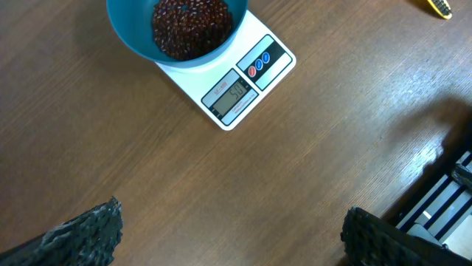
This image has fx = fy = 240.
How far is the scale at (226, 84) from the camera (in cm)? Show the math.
Real size ≈ 15.4 cm
Edge pixels: (191, 99), (265, 25)
Apparent size = √((265 - 191)² + (99 - 25)²) = 105 px
Distance from the camera = focal length × real size / apparent size = 240 × 15.4 / 105 = 35.2 cm
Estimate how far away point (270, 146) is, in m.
0.362
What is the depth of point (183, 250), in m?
0.352
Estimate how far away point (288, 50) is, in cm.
35.7
